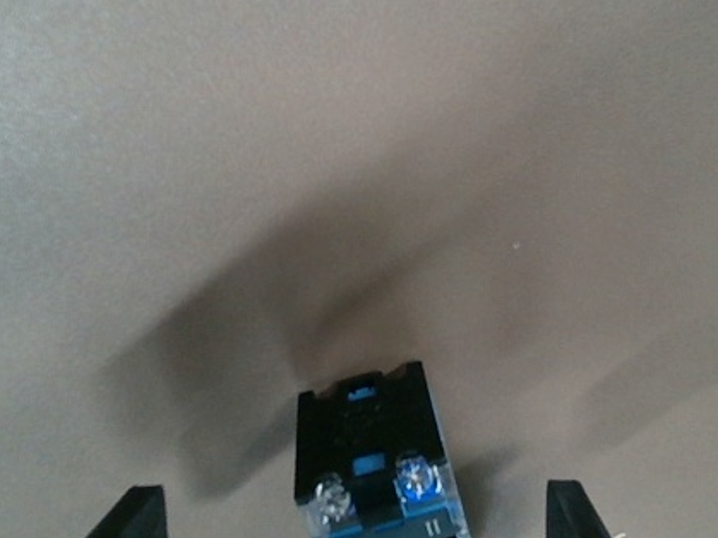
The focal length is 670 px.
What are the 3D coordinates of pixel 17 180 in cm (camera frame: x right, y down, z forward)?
(-6.3, -1.6, 12.5)

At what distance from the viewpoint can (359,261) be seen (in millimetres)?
137

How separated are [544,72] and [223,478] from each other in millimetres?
115

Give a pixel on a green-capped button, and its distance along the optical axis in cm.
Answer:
[376,489], 12.3 cm

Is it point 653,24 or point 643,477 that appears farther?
point 643,477

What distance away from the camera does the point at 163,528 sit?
0.154m

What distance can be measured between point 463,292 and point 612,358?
0.138ft

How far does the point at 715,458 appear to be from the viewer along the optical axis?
0.170 metres

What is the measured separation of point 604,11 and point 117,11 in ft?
0.285

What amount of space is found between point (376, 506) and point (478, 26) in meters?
0.090

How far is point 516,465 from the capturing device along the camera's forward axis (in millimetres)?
165

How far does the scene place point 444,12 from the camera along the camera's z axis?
11.7 centimetres

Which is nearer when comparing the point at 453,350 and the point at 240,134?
the point at 240,134

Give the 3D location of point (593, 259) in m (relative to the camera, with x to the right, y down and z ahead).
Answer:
(0.051, -0.002, 0.141)

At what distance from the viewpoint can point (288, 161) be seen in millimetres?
127

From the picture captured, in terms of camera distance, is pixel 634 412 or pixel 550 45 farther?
pixel 634 412

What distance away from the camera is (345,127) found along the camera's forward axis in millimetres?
125

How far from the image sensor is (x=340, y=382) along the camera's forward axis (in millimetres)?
149
